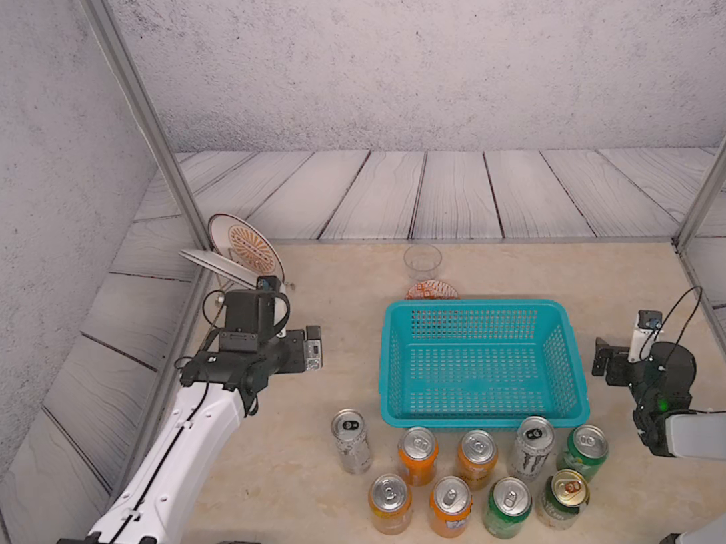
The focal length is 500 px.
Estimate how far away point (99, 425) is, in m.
0.857
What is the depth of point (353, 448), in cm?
77.9
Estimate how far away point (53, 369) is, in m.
0.753
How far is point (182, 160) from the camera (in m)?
1.090
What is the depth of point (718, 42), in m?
0.908
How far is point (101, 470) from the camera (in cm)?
86.5
